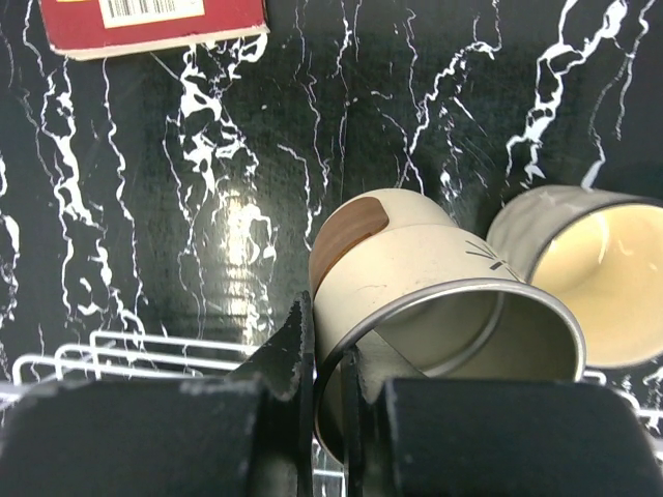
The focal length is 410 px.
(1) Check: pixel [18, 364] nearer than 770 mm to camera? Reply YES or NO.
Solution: YES
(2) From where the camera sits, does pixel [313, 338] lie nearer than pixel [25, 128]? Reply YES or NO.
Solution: YES
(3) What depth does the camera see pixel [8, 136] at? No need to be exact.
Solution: about 280 mm
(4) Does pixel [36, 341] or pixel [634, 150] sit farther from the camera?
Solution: pixel [36, 341]
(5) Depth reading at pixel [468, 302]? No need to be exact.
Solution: about 152 mm
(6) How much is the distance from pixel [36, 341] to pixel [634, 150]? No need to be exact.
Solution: about 458 mm
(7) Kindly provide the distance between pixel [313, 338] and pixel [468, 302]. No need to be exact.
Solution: about 72 mm
